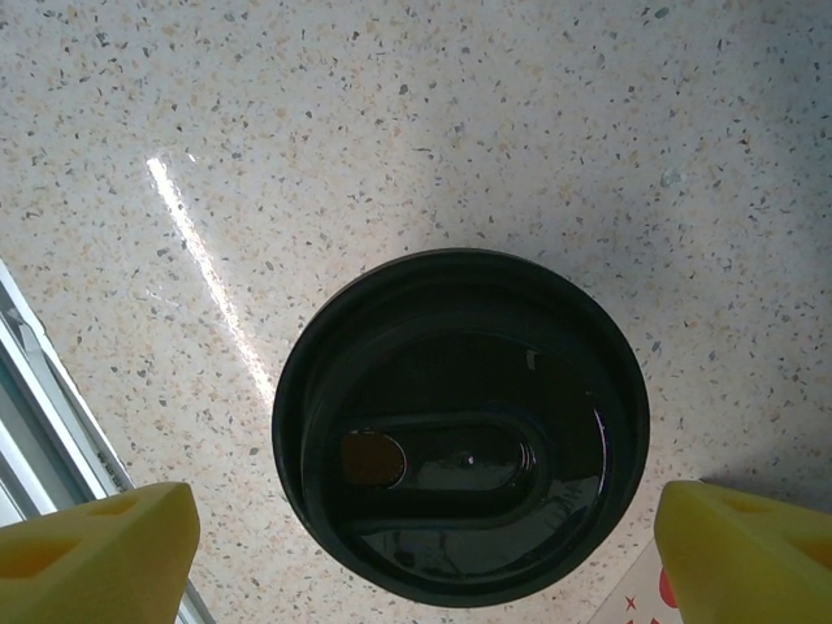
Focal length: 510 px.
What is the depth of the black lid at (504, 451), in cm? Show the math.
True size: about 8.3 cm
Edges: (301, 335), (619, 517)
Apparent size = sqrt((619 - 301)^2 + (517 - 335)^2) = 366 px
Distance from the camera = focal length * true size / apparent size = 510 * 8.3 / 366 = 11.6 cm
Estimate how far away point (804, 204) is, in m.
0.213
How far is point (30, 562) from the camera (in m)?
0.072
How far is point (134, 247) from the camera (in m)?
0.220
